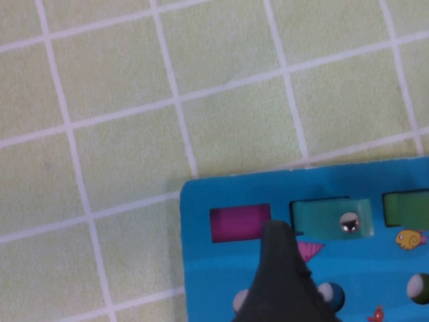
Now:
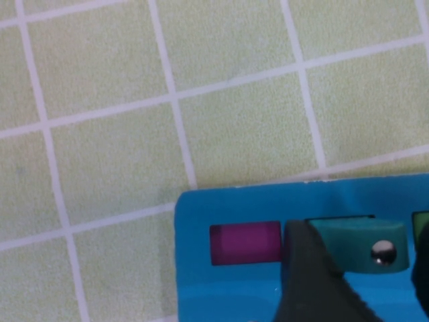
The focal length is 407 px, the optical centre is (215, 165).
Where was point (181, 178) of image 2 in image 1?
[185, 169]
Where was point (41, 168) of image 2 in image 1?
[65, 163]
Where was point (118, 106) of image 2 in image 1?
[130, 109]
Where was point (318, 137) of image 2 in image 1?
[302, 131]
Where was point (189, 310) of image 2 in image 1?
[194, 280]
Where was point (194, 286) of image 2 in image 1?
[198, 260]
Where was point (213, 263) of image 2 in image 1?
[213, 241]
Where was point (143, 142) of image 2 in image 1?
[151, 139]
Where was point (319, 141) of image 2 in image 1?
[302, 134]
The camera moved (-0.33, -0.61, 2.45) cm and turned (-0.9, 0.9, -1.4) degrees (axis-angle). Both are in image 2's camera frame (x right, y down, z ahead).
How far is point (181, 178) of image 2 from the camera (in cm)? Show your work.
Same point in image 1: (185, 169)
Lens distortion: small
Without the rotation = (185, 169) rotated by (0.9, -0.9, 1.4) degrees = (179, 162)
Disparity in y = 162 - 178 = -16 px
Pixels from centre = 162 - 165 = -3 px
Depth = (focal length × move down - pixels from centre × move ahead) / disparity = (407 × (-0.61) - (-3) × 2.45) / (-16) = (-248.27 - (-7.35)) / (-16) = -240.92 / (-16) = 15.1 cm
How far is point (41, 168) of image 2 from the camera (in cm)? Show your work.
Same point in image 1: (65, 163)
Lens distortion: small
Without the rotation = (65, 163) rotated by (0.9, -0.9, 1.4) degrees = (58, 153)
Disparity in x = 58 - 41 = 17 px
Pixels from centre = 58 - 215 = -157 px
Depth = (focal length × move right - pixels from centre × move ahead) / disparity = (407 × (-0.33) - (-157) × 2.45) / 17 = (-134.31 - (-384.65)) / 17 = 250.34 / 17 = 14.7 cm
